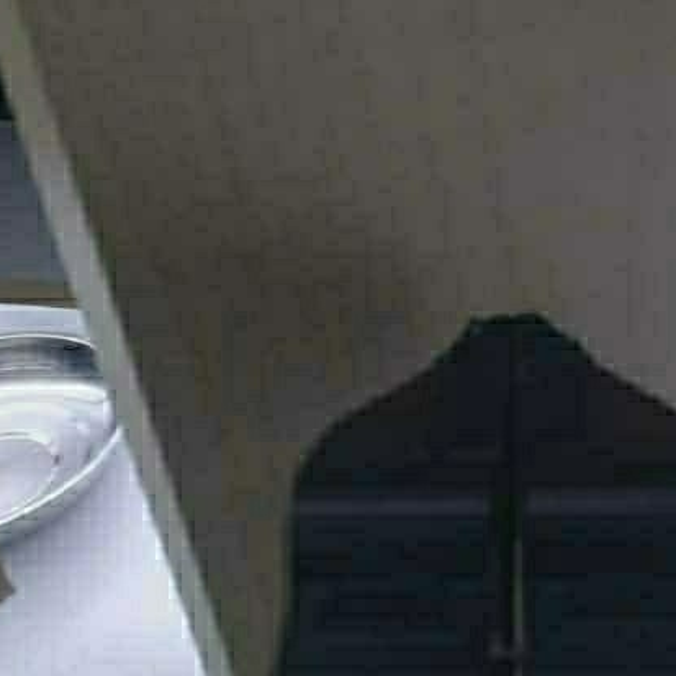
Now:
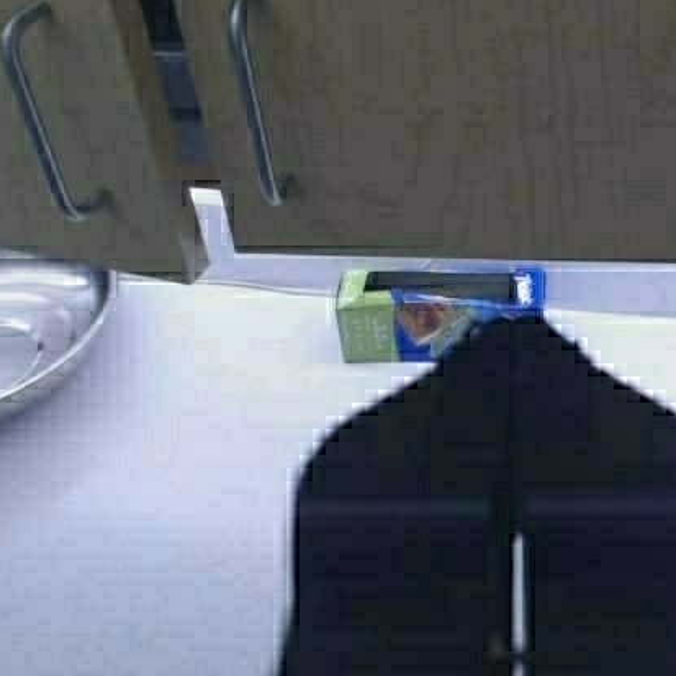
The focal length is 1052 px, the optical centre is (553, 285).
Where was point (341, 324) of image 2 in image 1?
hidden
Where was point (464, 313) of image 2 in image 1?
hidden
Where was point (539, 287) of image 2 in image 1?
hidden
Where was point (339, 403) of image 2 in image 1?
hidden
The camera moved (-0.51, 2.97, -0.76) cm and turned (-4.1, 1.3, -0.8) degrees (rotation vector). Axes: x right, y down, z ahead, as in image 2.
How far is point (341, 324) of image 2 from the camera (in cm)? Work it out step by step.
In image 1: hidden, so can't triangulate
Depth ≈ 89.4 cm
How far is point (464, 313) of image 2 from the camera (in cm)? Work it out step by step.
In image 1: hidden, so can't triangulate
Depth ≈ 87.2 cm
